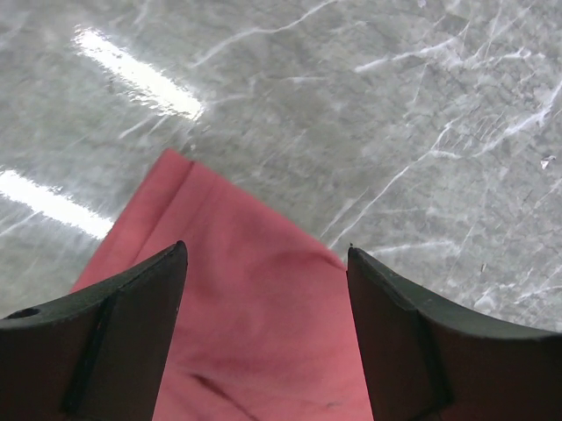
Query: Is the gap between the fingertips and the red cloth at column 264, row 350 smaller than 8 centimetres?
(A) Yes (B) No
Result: (B) No
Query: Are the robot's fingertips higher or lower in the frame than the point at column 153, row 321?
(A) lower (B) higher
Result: (B) higher
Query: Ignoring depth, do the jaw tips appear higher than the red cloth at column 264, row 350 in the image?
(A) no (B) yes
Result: (B) yes
